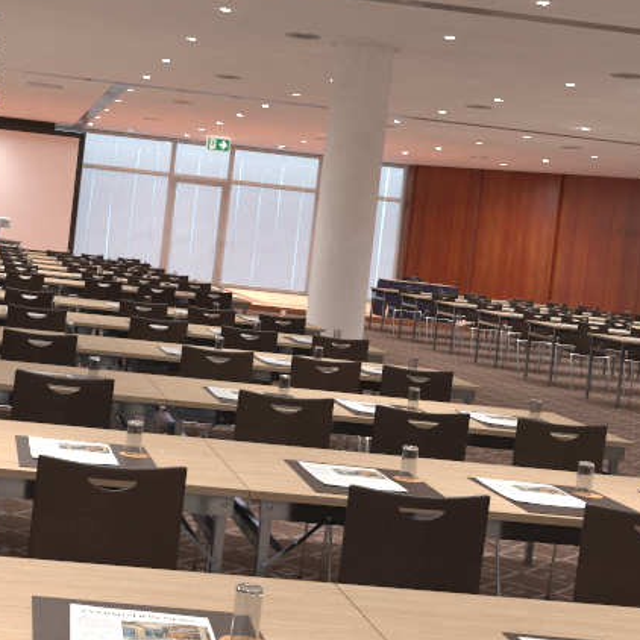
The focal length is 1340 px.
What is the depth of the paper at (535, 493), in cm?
469.4
